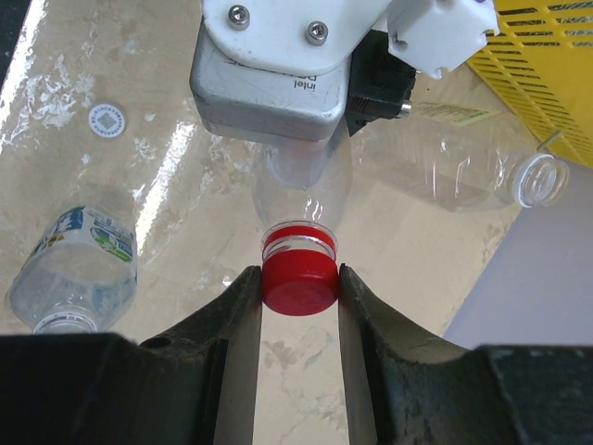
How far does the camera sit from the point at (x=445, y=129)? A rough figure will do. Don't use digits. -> thirty centimetres
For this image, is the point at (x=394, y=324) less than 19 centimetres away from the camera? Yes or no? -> yes
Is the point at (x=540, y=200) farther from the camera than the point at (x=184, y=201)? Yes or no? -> no
